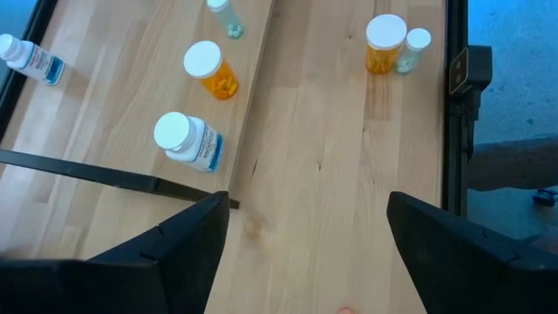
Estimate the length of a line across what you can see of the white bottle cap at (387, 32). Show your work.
Real size ≈ 4.5 cm
Endpoints: (366, 32), (406, 32)
Size in the image = 406 − 366 = 40 px
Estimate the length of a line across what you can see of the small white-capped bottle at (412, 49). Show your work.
Real size ≈ 6.3 cm
Endpoints: (401, 73), (423, 29)
Size in the image = √((423 − 401)² + (73 − 29)²) = 49 px
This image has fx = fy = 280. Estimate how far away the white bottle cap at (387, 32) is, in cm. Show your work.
Distance from the camera = focal length × real size / size in the image = 280 × 4.5 / 40 = 31.5 cm
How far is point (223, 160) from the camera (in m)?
0.351
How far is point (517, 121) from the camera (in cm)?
108.5
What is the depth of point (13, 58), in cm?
44.8
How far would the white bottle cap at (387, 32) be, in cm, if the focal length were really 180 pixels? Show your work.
Distance from the camera = focal length × real size / size in the image = 180 × 4.5 / 40 = 20.2 cm
